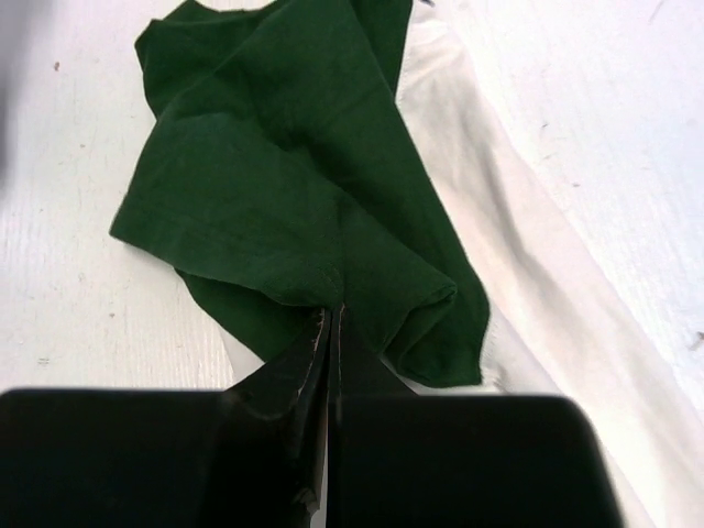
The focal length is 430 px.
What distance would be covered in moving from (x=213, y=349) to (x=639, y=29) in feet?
0.939

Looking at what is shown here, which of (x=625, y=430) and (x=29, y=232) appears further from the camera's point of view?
(x=29, y=232)

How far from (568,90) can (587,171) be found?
0.158ft

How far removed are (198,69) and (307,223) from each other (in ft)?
0.440

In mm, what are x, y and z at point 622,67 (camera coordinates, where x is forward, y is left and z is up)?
(228, -145, 109)

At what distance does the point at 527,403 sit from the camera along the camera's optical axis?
0.033m

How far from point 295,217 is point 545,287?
0.121 m

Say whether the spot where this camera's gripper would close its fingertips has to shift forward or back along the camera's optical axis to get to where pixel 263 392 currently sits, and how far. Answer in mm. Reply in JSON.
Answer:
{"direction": "back", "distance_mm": 72}

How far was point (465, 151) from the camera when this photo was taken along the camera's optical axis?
227mm

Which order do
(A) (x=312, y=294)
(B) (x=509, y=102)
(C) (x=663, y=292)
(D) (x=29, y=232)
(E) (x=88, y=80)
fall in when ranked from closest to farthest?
1. (A) (x=312, y=294)
2. (C) (x=663, y=292)
3. (B) (x=509, y=102)
4. (D) (x=29, y=232)
5. (E) (x=88, y=80)

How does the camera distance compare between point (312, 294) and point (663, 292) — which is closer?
point (312, 294)

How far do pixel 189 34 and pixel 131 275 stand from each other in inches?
5.69

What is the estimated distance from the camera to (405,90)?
0.237 meters

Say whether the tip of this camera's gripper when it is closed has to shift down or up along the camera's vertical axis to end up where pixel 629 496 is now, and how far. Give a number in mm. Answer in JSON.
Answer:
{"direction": "down", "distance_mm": 75}

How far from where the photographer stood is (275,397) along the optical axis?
0.074 meters

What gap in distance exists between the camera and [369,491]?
0.096 ft

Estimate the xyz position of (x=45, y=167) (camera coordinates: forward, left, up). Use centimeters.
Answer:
(27.1, 19.5, 6.5)

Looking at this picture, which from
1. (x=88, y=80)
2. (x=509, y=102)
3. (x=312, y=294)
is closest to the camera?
(x=312, y=294)

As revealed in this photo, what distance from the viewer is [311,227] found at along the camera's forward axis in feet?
0.625

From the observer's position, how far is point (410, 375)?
17.9 centimetres

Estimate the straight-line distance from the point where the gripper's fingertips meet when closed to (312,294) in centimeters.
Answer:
2.5

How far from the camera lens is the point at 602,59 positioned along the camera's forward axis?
231mm

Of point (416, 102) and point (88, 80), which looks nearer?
point (416, 102)

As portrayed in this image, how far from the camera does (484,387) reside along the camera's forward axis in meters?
0.178

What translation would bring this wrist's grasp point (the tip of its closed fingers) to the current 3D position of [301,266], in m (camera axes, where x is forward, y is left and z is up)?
(0.031, 0.015, 0.018)

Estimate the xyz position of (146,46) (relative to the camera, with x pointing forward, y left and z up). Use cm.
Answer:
(25.7, 12.4, 13.5)

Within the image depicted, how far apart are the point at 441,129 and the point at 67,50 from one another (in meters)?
0.263
